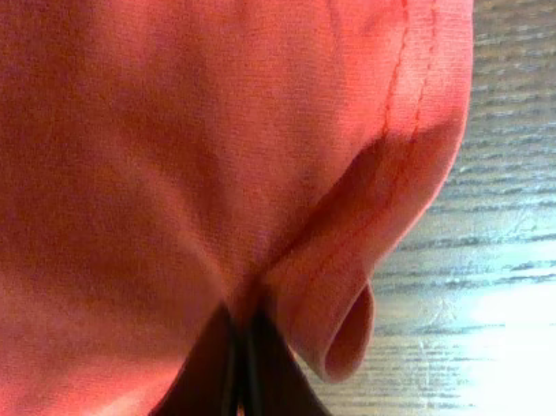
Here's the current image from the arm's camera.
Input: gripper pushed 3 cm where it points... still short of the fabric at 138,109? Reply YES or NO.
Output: NO.
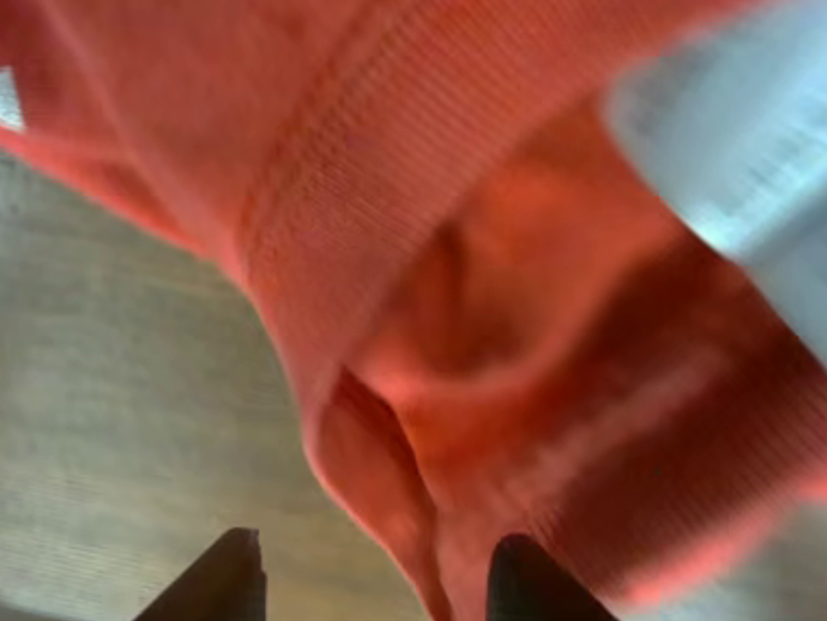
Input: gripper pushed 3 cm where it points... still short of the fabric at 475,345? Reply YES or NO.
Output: YES.
